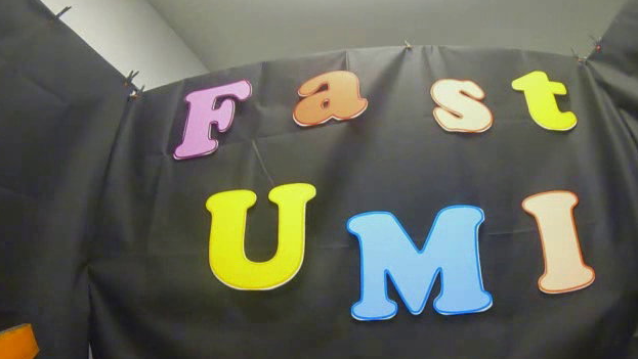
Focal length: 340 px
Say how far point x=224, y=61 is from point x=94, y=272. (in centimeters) I'd say 212.8 centimeters.
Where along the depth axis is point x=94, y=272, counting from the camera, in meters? Somewhere near 0.861 meters.
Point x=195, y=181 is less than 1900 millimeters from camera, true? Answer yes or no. Yes.
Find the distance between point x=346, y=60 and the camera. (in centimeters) Roughly 106.9 centimeters from the viewpoint.
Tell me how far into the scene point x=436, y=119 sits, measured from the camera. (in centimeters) It's roughly 89.5 centimeters from the lens.
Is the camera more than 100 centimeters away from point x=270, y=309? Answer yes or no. No.
